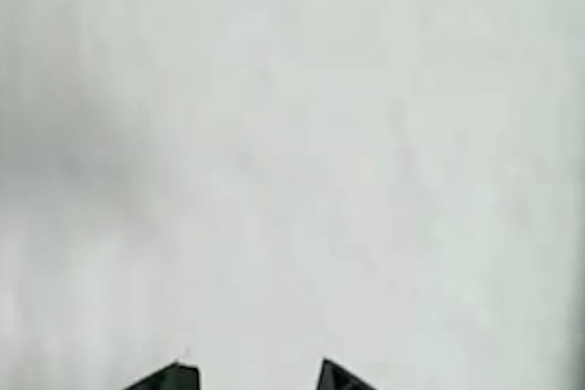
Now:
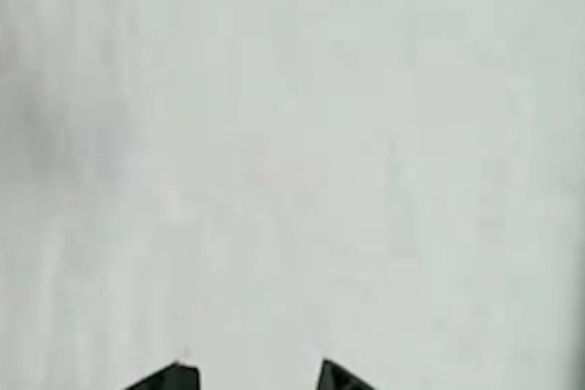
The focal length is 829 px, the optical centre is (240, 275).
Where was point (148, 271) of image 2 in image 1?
[126, 265]
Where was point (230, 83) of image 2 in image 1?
[213, 50]
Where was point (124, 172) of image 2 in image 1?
[93, 156]
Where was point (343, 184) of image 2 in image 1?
[345, 163]
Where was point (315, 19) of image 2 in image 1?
out of view
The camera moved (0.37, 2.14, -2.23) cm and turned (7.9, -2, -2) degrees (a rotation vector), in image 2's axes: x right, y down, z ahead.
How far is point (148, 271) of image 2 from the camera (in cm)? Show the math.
Same point in image 1: (126, 265)
Lens distortion: small
Corrected for the turn = (126, 265) rotated by (-7.9, 2, 2) degrees = (153, 376)
Shift in y = 376 - 271 = 105 px
Pixels from centre = 376 - 275 = 101 px
Depth = (focal length * move down - pixels from centre * move ahead) / shift = (829 * 2.14 - 101 * (-2.23)) / 105 = (1774.06 - (-225.23)) / 105 = 1999.29 / 105 = 19.0 cm
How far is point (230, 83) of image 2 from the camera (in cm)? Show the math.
Same point in image 1: (213, 50)
Lens distortion: small
Corrected for the turn = (213, 50) rotated by (-7.9, 2, 2) degrees = (248, 169)
Shift in y = 169 - 83 = 86 px
Pixels from centre = 169 - 275 = -106 px
Depth = (focal length * move down - pixels from centre * move ahead) / shift = (829 * 2.14 - (-106) * (-2.23)) / 86 = (1774.06 - 236.38) / 86 = 1537.68 / 86 = 17.9 cm
